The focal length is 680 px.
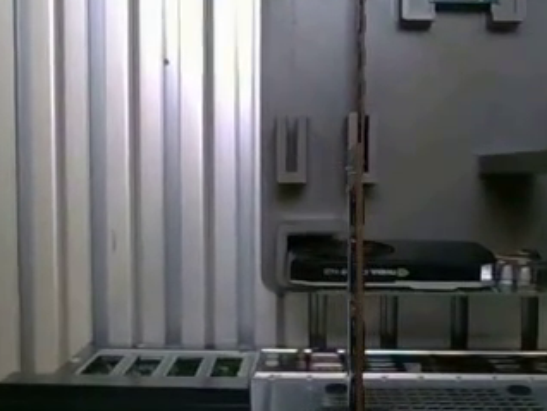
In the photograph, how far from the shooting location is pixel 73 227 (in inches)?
14.56

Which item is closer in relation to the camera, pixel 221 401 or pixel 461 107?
pixel 221 401

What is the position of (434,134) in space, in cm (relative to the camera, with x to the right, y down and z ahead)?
(8.5, -3.7, 35.7)

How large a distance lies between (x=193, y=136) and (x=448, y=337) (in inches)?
6.98

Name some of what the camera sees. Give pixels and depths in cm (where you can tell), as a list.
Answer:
- ram (356, 143)
- expansion card (446, 269): 29.0 cm

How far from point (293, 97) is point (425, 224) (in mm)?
97

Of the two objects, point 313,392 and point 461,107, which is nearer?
point 313,392

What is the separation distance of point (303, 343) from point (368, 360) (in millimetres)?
40

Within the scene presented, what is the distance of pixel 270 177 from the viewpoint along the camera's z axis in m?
0.359

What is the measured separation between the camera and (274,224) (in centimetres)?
36.2

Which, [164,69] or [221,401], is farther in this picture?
[164,69]

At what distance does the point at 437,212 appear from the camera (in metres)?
0.359

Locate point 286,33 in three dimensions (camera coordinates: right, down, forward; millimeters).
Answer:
(7, -90, 358)

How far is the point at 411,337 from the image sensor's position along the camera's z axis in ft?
1.213

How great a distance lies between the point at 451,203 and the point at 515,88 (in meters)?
0.070

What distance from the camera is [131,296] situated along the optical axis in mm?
371

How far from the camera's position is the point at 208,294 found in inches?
14.56

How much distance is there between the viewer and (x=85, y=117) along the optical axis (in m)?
0.368
